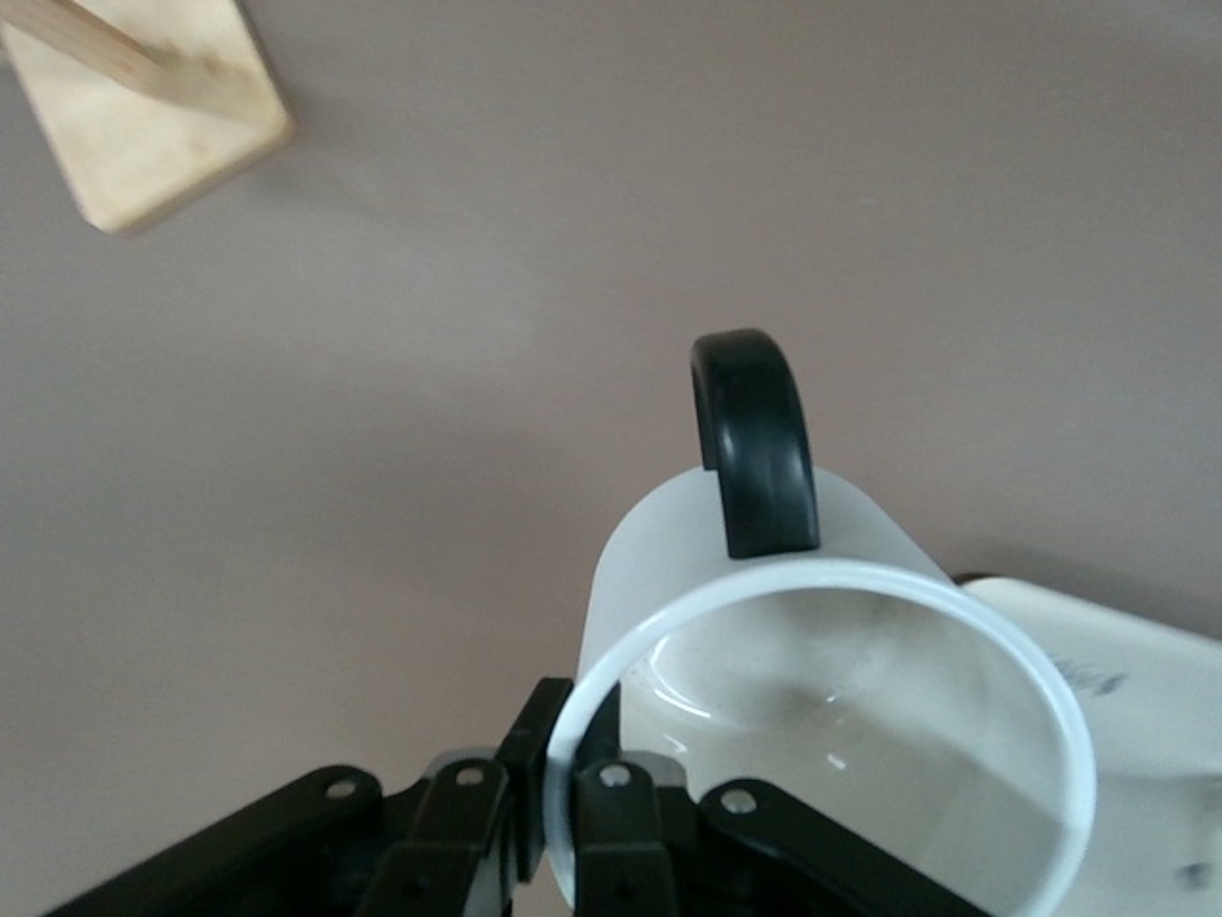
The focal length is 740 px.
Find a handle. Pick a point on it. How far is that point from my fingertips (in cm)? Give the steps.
Where the fingertips would meet: pixel (570, 746), depth ~ 16.4 cm
Handle: pixel (749, 409), depth ~ 12.6 cm
Ahead = object depth - fingertip depth = 12.6 - 16.4 = -3.8 cm
Right of the fingertips ~ 3.3 cm
Down from the fingertips ~ -7.2 cm
Distance = sqrt(ahead**2 + right**2 + down**2) = sqrt((-3.8)**2 + 3.3**2 + (-7.2)**2) = 8.8 cm
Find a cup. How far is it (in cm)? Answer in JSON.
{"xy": [778, 635], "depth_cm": 20.3}
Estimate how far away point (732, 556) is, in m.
0.13
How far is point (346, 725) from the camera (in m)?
0.52
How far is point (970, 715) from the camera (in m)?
0.16
